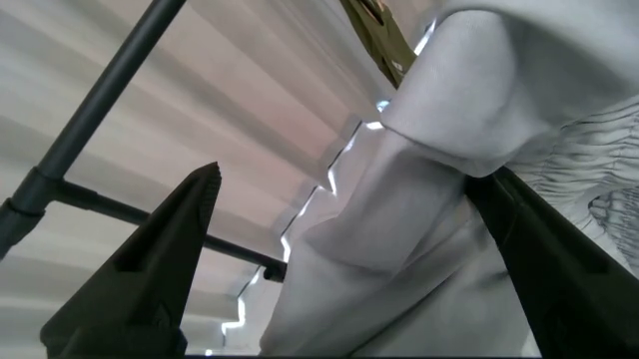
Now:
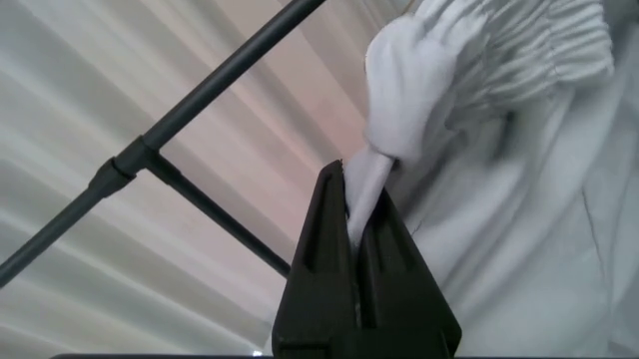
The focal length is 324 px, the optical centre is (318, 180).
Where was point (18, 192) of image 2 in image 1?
out of view
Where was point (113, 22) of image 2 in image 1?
out of view
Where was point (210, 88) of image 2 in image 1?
[101, 97]
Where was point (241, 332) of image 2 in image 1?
[204, 312]
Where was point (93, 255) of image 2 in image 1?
[8, 294]
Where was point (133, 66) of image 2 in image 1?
out of view
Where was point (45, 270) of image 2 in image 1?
out of view
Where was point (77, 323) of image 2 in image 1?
out of view
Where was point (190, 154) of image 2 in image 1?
[90, 154]
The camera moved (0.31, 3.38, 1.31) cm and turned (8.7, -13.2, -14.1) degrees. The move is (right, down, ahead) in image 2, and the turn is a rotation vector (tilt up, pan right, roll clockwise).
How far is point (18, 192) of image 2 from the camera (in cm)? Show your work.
Match in image 1: out of view, so can't triangulate
Depth ≈ 100.3 cm
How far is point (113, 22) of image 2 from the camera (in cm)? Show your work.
Match in image 1: out of view, so can't triangulate
Depth ≈ 90.1 cm
